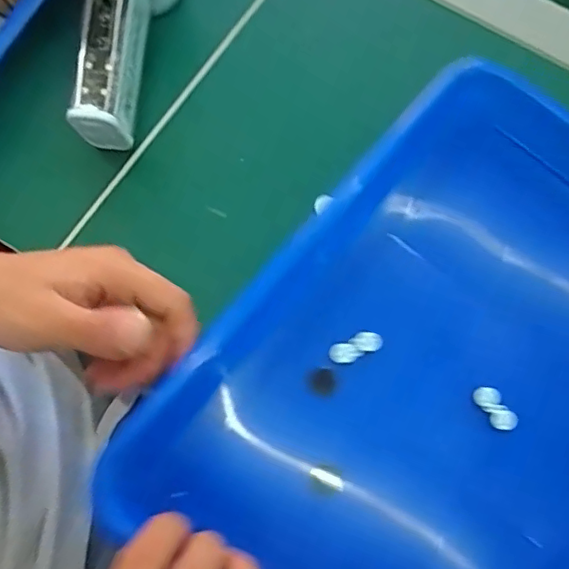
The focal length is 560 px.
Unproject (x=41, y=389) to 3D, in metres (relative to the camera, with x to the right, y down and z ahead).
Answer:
(-0.153, 0.069, 0.376)

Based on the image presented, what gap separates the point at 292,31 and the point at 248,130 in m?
0.14

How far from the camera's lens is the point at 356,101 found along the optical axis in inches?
21.65

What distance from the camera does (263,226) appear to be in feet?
2.38

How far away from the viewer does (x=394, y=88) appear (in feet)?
1.67

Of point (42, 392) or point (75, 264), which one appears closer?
point (75, 264)

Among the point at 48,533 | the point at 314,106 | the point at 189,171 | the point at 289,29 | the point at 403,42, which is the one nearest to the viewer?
the point at 48,533

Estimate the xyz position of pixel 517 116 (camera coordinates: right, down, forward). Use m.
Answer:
(0.141, -0.100, 0.336)

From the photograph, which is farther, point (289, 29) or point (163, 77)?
point (289, 29)

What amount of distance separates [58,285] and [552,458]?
34.3 cm

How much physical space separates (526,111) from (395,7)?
6.19 inches

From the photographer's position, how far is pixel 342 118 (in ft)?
1.89

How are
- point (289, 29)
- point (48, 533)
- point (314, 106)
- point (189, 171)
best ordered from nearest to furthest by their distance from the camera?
point (48, 533), point (289, 29), point (314, 106), point (189, 171)

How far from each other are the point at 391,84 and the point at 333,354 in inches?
12.06

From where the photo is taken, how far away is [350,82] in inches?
21.21

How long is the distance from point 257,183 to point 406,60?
26.2cm

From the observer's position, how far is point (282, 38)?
544 millimetres

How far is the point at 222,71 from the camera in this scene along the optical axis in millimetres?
610

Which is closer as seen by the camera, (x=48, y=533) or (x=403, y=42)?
(x=48, y=533)

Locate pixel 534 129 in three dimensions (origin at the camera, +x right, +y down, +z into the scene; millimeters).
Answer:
(151, -93, 334)

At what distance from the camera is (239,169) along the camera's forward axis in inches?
27.13

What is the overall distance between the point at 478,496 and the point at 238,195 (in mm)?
454

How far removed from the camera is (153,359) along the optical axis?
0.989 feet
